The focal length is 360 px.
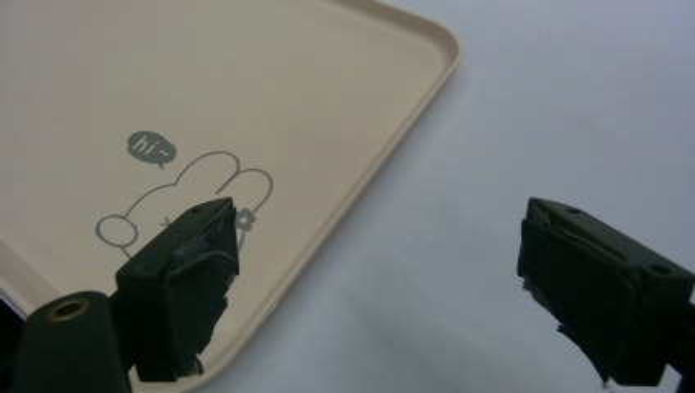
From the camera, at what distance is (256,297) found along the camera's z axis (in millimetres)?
157

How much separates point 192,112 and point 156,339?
17.4 centimetres

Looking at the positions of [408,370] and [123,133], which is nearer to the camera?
[408,370]

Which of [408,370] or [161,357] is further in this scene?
[408,370]

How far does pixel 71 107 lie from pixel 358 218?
0.186m

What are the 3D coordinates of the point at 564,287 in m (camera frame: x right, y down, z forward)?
(0.049, 0.021, 0.080)

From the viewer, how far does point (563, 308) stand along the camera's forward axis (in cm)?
8.2

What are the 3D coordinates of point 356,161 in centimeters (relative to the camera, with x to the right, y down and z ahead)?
(0.5, -1.9, 19.6)

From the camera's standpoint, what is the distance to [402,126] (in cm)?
21.0

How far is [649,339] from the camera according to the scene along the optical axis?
65 millimetres

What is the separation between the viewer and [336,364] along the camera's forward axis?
14.5cm

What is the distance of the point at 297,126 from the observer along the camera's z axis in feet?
0.682

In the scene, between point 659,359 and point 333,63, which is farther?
point 333,63

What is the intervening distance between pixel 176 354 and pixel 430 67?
8.78 inches

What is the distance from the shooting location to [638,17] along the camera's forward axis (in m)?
0.278

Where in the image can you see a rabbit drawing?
[189,200]

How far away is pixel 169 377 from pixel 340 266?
103 mm

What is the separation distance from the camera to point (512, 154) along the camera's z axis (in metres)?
0.204
